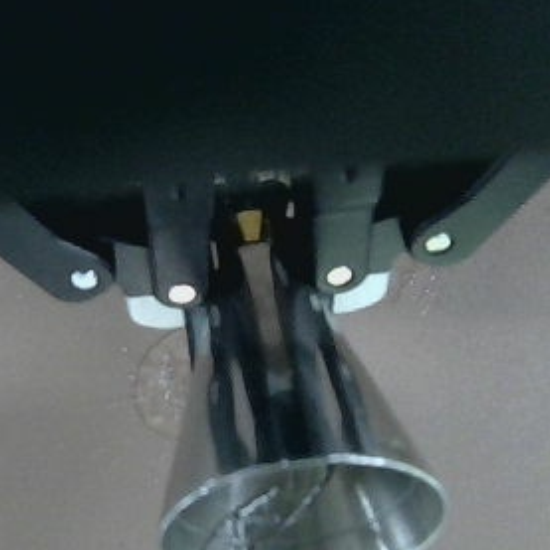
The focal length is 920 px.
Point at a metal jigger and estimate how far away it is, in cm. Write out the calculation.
Position in the image: (308, 429)
Edge pixels: (167, 495), (366, 376)
Size in the image = √((366 − 167)² + (495 − 376)²) = 232 px
Real size ≈ 4.2 cm
Distance from the camera = focal length × real size / size in the image = 920 × 4.2 / 232 = 16.7 cm
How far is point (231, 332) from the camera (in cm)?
17.3
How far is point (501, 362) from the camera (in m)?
0.338
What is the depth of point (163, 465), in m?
0.346
